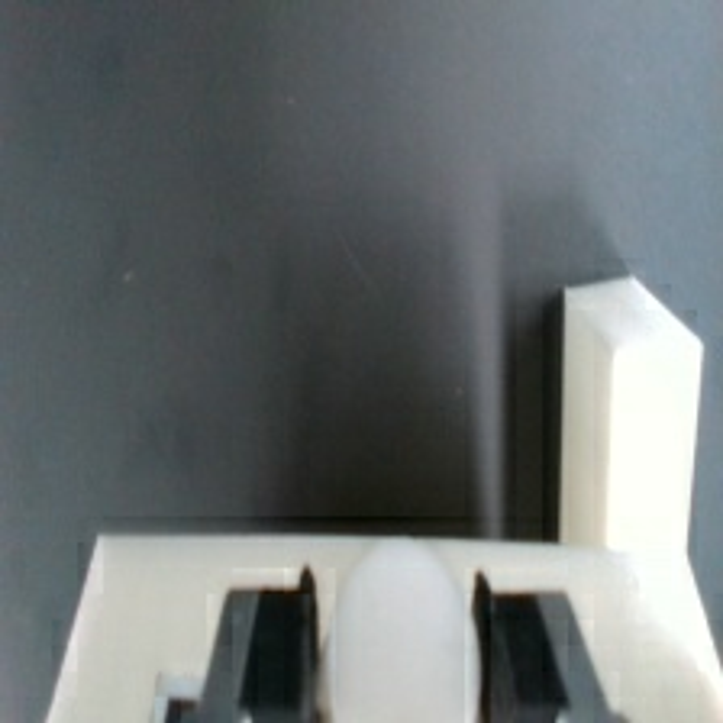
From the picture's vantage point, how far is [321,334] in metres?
0.148

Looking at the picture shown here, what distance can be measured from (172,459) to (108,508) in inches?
0.88

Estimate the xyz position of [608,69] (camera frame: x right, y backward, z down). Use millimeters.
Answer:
(64, -136, -43)

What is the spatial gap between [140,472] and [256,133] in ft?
0.224

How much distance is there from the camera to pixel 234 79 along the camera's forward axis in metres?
0.132

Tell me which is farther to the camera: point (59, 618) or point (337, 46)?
point (59, 618)

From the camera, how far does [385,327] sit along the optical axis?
14.8cm

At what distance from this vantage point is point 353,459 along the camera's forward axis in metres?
0.156

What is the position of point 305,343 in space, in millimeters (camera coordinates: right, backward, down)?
(-18, -148, -2)

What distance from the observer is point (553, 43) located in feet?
0.440

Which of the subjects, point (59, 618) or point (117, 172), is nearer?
point (117, 172)

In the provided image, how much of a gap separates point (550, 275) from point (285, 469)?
3.34 inches

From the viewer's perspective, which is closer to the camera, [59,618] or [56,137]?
[56,137]

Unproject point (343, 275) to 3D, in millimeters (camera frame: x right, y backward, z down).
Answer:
(-6, -144, -13)

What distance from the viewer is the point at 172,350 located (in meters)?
0.146

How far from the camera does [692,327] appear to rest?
153 millimetres

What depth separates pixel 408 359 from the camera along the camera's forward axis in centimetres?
15.1

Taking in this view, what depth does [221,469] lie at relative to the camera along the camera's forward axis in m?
0.155

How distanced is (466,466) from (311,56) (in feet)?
0.269

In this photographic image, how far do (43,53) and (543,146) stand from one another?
0.131 metres

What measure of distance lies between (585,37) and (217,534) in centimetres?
13.2
